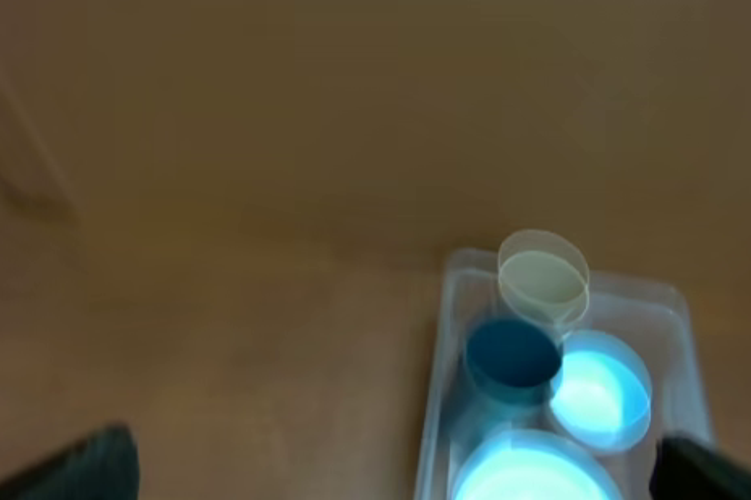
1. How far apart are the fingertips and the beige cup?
Distance is 44.6 centimeters.
